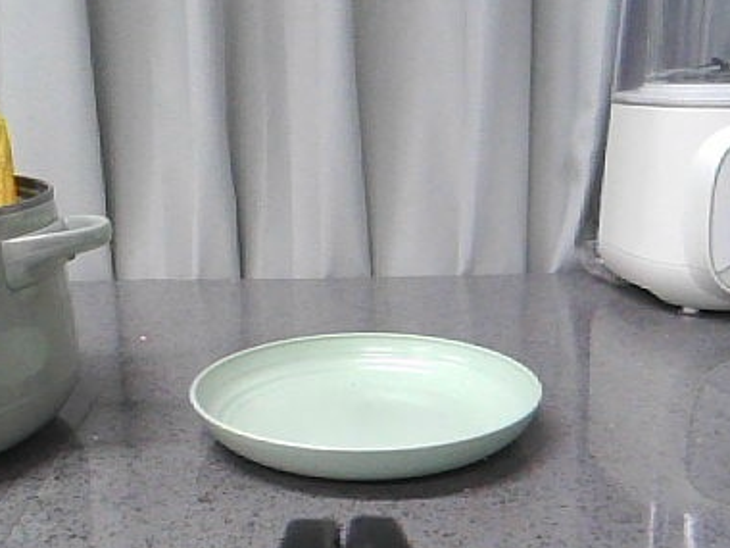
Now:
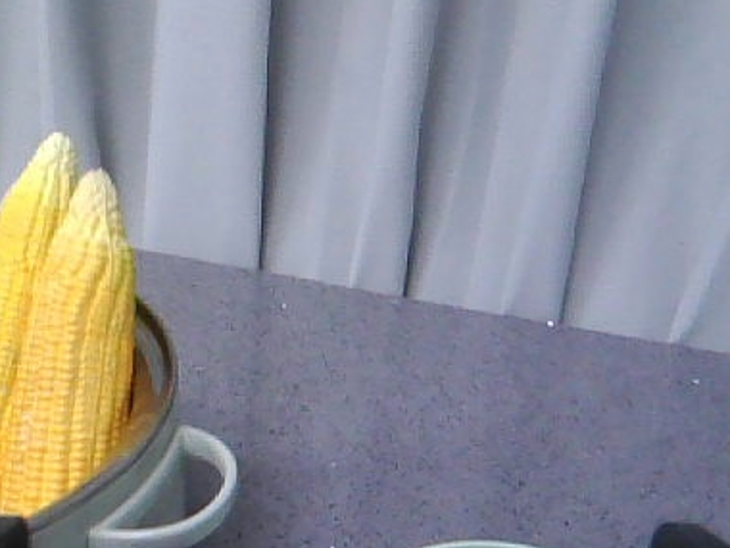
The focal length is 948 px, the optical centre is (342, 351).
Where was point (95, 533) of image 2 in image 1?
[5, 243]
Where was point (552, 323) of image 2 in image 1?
[365, 275]
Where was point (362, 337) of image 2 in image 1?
[209, 298]
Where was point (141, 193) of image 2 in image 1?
hidden
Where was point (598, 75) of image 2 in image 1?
[351, 64]
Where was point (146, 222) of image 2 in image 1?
hidden
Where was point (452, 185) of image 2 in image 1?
[262, 178]
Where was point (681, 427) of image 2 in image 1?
[473, 305]
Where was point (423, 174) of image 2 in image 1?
[236, 171]
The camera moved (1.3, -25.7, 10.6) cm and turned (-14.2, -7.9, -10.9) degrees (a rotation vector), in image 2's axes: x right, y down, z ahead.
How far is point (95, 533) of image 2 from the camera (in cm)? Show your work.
Match in image 1: (5, 243)
Lens distortion: small
Corrected for the turn = (5, 243) rotated by (14.2, 7.9, 10.9) degrees = (178, -50)
Disparity in y = -50 − 533 = -583 px
Pixels from centre = -50 − 351 = -401 px
Depth = (focal length × move down − pixels from centre × move ahead) / disparity = (948 × (-25.7) − (-401) × 10.6) / (-583) = (-24363.6 − (-4250.6)) / (-583) = -20113 / (-583) = 34.5 cm
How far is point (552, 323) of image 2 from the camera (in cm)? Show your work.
Match in image 1: (365, 275)
Lens distortion: small
Corrected for the turn = (365, 275) rotated by (14.2, 7.9, 10.9) degrees = (540, 46)
Disparity in y = 46 − 323 = -277 px
Pixels from centre = 46 − 351 = -305 px
Depth = (focal length × move down − pixels from centre × move ahead) / disparity = (948 × (-25.7) − (-305) × 10.6) / (-277) = (-24363.6 − (-3233)) / (-277) = -21130.6 / (-277) = 76.3 cm
